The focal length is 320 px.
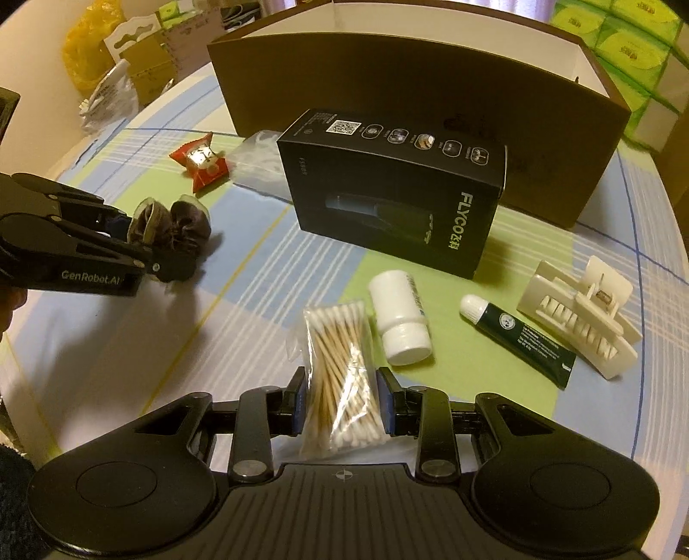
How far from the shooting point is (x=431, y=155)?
0.482 feet

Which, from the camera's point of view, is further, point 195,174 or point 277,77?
point 195,174

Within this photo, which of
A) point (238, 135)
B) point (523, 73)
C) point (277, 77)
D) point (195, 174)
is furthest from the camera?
point (238, 135)

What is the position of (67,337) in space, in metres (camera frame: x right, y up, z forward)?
(-0.241, -0.035, 0.202)

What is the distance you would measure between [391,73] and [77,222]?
0.244 m

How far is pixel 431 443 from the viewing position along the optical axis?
0.218 feet

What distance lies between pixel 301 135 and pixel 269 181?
8.5 cm

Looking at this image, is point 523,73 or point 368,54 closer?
point 523,73

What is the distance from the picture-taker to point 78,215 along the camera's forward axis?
0.166 meters

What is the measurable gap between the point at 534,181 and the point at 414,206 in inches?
4.31

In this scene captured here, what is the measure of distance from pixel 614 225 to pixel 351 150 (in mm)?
246

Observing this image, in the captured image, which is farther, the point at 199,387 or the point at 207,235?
the point at 207,235

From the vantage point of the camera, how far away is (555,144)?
159 mm

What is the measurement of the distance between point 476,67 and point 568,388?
201 millimetres

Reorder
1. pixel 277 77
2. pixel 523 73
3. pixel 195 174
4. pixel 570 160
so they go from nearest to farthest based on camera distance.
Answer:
pixel 523 73 < pixel 570 160 < pixel 277 77 < pixel 195 174

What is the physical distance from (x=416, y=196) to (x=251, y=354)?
130 mm

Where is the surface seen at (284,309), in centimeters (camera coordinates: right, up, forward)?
(-3.7, -0.7, 19.9)

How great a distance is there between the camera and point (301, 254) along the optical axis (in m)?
0.220

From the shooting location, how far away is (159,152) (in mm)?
327

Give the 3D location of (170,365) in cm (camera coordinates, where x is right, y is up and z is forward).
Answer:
(-11.2, -4.4, 18.4)

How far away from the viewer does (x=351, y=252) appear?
0.217 m

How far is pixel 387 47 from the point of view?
0.525ft

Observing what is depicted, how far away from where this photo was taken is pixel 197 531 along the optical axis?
39 millimetres
